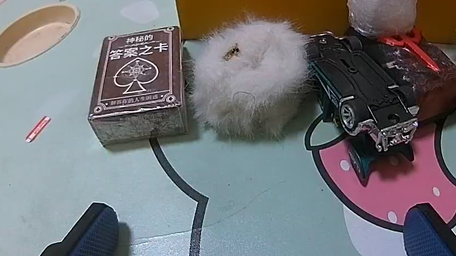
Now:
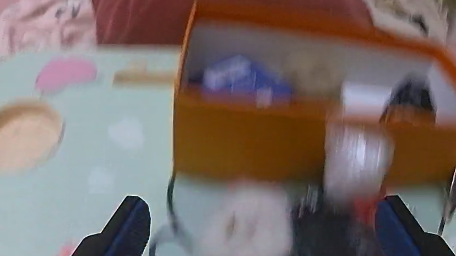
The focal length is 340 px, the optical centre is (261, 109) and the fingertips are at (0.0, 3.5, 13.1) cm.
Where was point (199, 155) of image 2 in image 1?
[203, 2]
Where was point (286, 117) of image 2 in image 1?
out of view
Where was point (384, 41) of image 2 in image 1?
out of view
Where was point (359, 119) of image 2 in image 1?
out of view
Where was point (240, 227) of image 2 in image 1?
[243, 55]
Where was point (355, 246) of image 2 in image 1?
[388, 71]
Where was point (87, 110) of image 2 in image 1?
[103, 0]
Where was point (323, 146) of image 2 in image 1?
out of view
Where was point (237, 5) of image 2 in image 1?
out of view
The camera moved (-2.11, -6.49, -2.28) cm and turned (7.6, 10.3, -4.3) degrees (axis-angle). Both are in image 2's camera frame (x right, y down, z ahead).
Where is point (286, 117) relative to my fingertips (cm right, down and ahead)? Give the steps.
In image 1: out of view, so can't triangulate
Depth by eye ~ 17.7 cm
Right of the camera = (x - centre x) * depth / focal length = (286 - 261) * 17.7 / 340 = 1.3 cm
Down from the camera = (y - centre y) * depth / focal length = (117 - 109) * 17.7 / 340 = 0.4 cm
Offset = (right, down, depth) - fingertips = (1.3, 0.4, 17.7) - (0.0, 3.5, 13.1) = (1.3, -3.1, 4.6) cm
If I closed now, would that point be between the fingertips? no
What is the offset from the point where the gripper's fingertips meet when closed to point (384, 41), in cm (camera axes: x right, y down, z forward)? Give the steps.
In image 1: out of view, so can't triangulate
Depth by eye ~ 29.8 cm
Right of the camera ~ 11.5 cm
Down from the camera ~ -6.3 cm
Offset = (right, down, depth) - fingertips = (11.5, -6.3, 29.8) - (0.0, 3.5, 13.1) = (11.5, -9.8, 16.7) cm
If I closed now, would that point be between the fingertips? no
